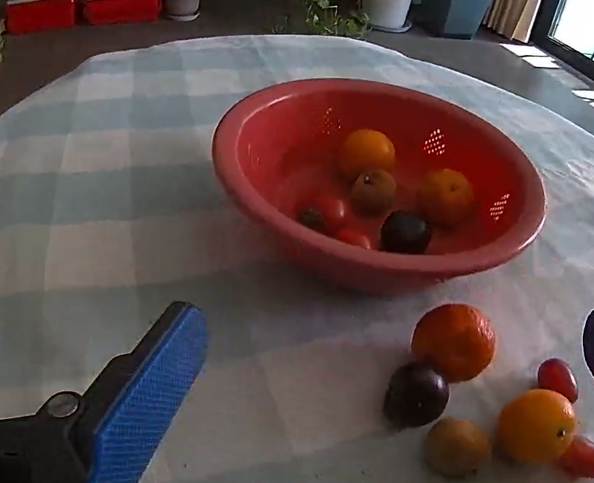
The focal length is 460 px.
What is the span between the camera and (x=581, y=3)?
213.8cm

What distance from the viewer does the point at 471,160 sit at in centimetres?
30.5

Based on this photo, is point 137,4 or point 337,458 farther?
point 137,4

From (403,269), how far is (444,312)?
3.8cm

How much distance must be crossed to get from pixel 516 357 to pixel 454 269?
0.270ft

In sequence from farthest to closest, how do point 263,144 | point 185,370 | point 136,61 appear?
point 136,61
point 263,144
point 185,370

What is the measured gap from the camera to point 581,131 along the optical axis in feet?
1.481

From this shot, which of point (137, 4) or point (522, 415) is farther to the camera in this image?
point (137, 4)

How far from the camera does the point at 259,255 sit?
0.269m

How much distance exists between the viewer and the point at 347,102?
33.0 cm

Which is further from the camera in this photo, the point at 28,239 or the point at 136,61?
the point at 136,61

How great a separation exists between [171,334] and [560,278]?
264 millimetres

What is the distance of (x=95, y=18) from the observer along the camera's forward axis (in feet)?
5.709

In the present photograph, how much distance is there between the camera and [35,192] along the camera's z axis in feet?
0.916

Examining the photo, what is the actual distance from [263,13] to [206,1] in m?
0.350

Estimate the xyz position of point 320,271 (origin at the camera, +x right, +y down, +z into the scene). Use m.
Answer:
(0.012, 0.015, 0.234)

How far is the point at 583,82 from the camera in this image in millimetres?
2009

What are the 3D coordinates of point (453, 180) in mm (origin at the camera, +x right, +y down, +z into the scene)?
(102, -39, 287)

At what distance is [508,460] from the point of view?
0.183 m

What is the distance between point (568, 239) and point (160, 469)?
0.308 meters

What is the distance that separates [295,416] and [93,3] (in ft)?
6.771

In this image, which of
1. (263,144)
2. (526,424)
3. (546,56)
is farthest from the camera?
(546,56)

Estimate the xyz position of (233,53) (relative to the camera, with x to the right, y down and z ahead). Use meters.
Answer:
(-0.078, -0.207, 0.483)
